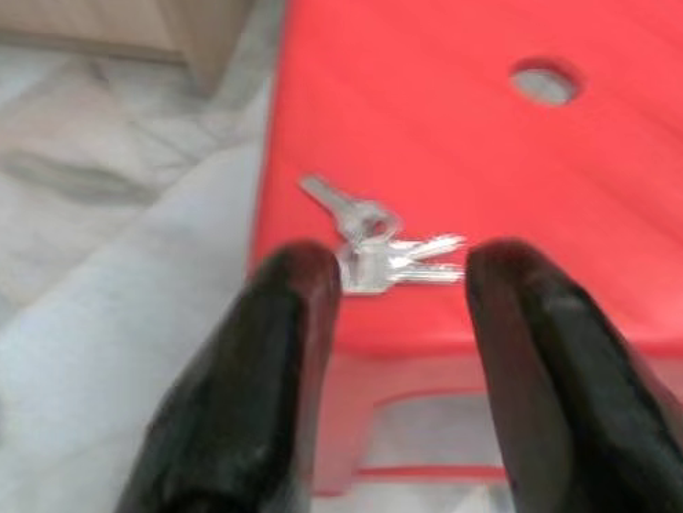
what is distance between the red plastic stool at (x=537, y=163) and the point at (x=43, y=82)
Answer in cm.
86 centimetres.

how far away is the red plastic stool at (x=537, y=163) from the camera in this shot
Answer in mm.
229 millimetres.

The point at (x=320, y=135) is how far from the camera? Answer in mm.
244 millimetres.

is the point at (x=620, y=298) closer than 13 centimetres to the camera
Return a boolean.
False

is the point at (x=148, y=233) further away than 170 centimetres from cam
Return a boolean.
False

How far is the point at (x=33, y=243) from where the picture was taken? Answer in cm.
75 centimetres.

